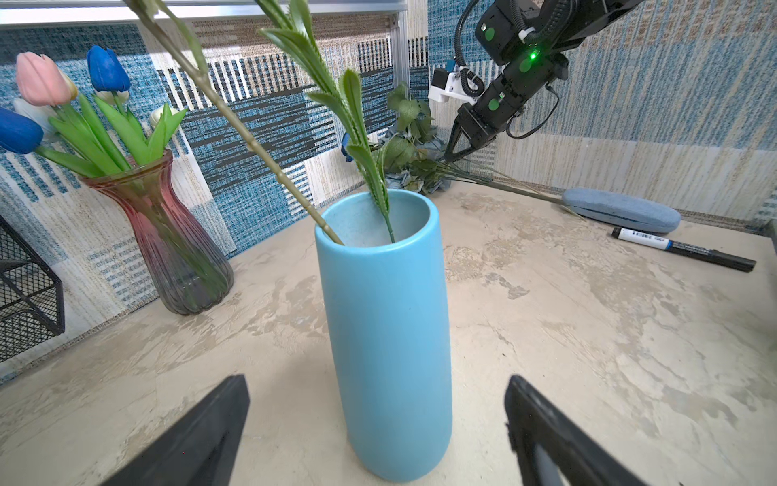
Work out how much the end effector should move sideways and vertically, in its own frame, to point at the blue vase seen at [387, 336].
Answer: 0.8 centimeters to the right and 2.4 centimeters down.
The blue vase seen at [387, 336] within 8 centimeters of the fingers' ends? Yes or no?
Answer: Yes.
